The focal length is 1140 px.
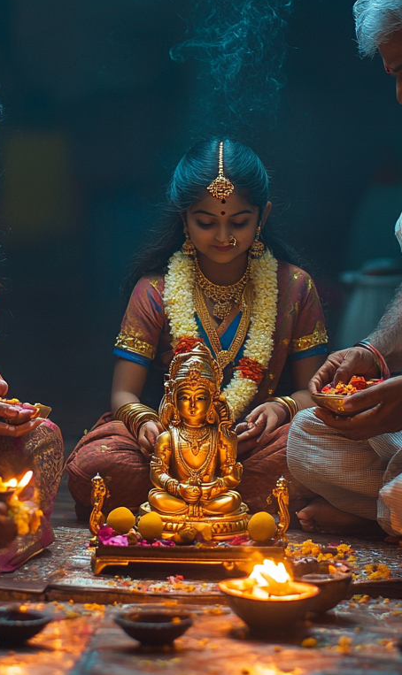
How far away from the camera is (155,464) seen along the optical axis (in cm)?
479

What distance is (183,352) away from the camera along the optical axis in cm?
503

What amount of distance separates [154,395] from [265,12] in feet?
8.48

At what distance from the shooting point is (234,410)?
216 inches

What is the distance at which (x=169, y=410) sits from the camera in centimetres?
480

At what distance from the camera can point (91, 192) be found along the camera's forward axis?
734 cm

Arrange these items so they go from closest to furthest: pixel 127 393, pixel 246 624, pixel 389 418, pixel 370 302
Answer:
1. pixel 246 624
2. pixel 389 418
3. pixel 127 393
4. pixel 370 302

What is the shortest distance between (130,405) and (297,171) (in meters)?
2.45

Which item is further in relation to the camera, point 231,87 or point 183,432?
point 231,87

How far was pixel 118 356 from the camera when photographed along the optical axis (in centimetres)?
570

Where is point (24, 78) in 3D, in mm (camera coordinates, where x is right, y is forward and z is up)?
(-1127, 7168, 1653)

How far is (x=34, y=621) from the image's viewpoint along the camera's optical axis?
3432mm

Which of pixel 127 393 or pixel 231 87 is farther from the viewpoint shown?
pixel 231 87

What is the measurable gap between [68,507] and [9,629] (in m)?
2.52

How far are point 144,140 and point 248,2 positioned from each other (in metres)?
1.08

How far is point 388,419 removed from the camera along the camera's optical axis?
15.2 feet

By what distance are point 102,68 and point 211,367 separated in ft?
9.91

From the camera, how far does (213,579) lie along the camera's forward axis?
4.43 metres

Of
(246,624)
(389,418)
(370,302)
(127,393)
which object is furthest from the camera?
(370,302)

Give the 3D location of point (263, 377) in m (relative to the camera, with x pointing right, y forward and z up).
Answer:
(0.31, 5.73, -0.20)

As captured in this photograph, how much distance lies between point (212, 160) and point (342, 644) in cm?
274

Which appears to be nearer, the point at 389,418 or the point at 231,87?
the point at 389,418

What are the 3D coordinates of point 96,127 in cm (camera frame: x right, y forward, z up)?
(-67, 724, 134)
